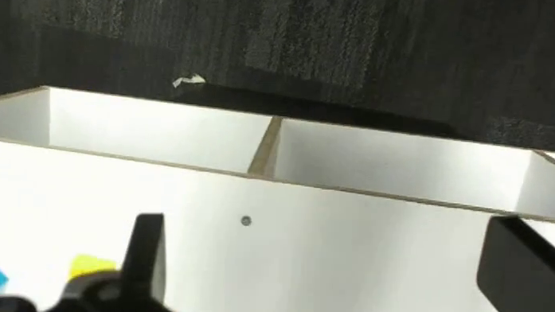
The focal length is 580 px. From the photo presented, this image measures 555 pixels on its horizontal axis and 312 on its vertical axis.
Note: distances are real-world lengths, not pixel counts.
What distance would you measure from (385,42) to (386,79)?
0.237 ft

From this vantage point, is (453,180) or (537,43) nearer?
(453,180)

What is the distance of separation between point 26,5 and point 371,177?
899mm

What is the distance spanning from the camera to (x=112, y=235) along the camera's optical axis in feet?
1.459

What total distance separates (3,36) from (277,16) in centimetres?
60.2

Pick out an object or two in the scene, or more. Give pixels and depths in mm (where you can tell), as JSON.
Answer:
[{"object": "white table", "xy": [197, 208], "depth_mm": 434}, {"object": "yellow brick", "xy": [91, 264]}]

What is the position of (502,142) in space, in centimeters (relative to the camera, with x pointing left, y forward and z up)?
(-44.1, 121.7, 2.3)

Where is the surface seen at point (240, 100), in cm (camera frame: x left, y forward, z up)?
(7.3, 111.6, 10.4)

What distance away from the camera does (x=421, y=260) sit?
16.84 inches

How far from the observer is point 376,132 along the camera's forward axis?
721 mm

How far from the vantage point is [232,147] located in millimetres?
719

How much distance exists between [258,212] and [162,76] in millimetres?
875

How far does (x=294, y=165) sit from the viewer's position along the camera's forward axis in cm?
73.2

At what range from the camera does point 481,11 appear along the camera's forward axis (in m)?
1.174

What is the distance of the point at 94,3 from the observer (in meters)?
1.225

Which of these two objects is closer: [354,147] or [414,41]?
[354,147]

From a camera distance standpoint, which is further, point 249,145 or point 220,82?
point 220,82

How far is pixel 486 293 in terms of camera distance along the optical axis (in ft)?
0.532
